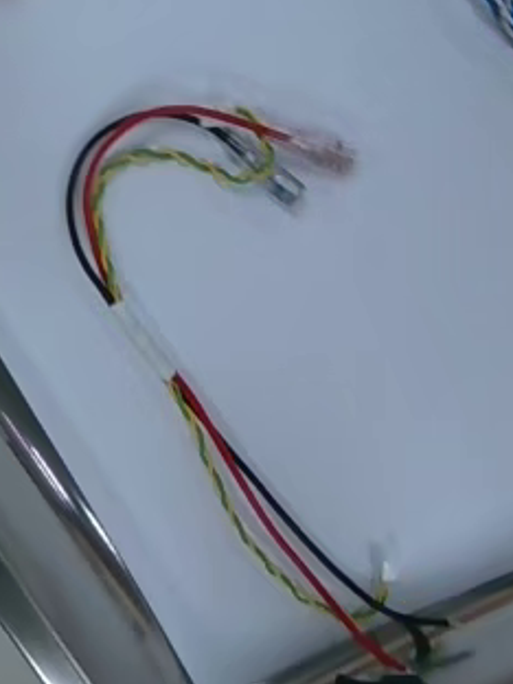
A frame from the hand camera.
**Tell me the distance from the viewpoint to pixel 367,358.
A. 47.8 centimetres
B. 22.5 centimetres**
B

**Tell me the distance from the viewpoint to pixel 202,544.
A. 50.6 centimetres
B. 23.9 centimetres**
B

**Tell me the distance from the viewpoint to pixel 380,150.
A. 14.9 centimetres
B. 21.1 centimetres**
B

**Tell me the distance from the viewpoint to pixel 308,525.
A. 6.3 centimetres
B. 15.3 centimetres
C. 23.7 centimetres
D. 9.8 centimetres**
C

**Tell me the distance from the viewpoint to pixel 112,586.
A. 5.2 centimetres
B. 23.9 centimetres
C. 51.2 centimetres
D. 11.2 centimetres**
B

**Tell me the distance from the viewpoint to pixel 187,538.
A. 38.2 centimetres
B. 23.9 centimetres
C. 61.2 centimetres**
B

